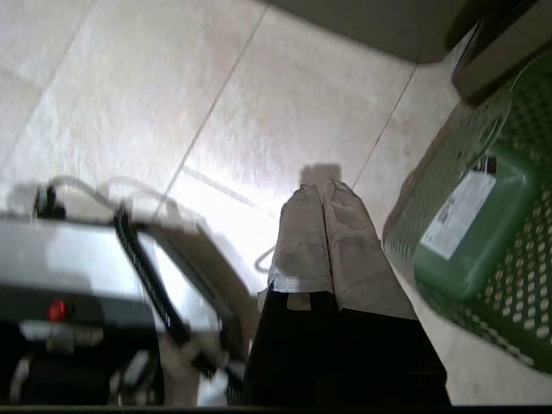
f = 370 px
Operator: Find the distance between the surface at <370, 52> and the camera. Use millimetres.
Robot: Approximately 754 mm.
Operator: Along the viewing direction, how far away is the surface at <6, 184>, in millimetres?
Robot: Approximately 824 mm.
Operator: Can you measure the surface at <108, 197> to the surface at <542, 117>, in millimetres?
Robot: Approximately 840 mm.
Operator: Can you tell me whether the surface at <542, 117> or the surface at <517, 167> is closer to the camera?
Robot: The surface at <542, 117>.
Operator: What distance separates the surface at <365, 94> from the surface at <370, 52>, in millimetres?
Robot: Approximately 83 mm.
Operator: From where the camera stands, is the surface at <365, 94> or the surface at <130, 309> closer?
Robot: The surface at <130, 309>.
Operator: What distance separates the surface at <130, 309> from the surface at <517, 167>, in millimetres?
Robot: Approximately 766 mm.
